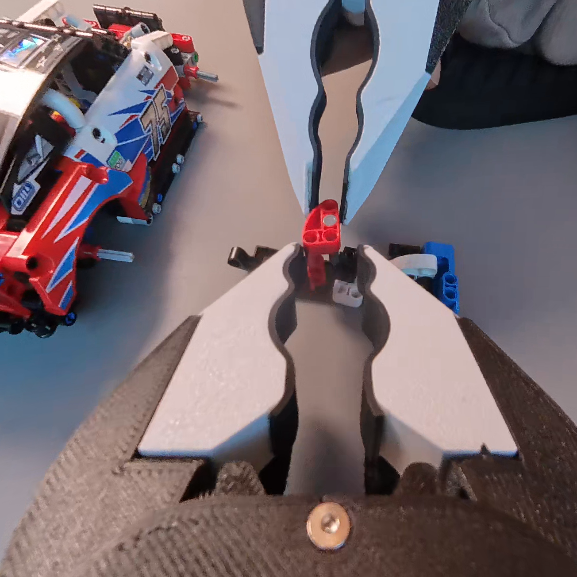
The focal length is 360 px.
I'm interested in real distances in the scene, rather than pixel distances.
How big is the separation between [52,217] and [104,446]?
11.8cm

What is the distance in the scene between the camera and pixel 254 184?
22.5cm

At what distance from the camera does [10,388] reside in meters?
0.170

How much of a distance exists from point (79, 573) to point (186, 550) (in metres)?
0.013

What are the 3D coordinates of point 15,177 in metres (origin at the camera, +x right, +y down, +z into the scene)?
(-0.101, -0.043, 0.148)

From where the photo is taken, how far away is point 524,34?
0.217m

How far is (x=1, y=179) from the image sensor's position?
0.148 m

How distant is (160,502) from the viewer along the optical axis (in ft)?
0.196

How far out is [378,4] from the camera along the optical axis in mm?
123

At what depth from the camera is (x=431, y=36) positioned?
0.399 ft

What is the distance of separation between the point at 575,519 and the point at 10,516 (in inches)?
7.11

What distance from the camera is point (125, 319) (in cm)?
18.4

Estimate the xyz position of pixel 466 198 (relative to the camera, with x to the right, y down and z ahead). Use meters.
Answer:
(0.116, -0.059, 0.215)

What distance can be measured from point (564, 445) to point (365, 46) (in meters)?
0.190

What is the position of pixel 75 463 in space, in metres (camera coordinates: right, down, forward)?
(-0.035, 0.030, 0.067)

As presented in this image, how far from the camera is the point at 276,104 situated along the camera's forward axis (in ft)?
0.457
